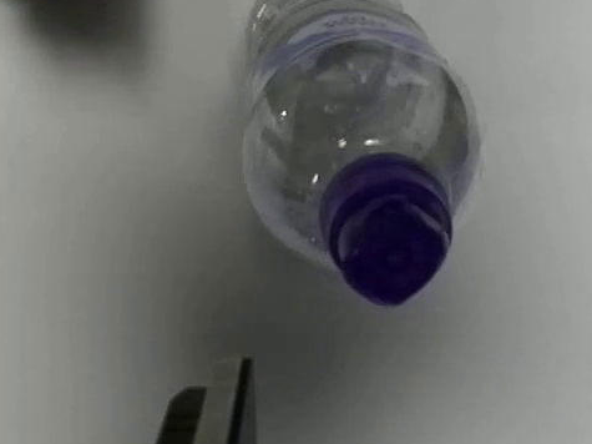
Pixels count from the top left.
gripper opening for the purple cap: 3.5 cm
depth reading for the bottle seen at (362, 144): 23.0 cm
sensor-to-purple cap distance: 19.8 cm
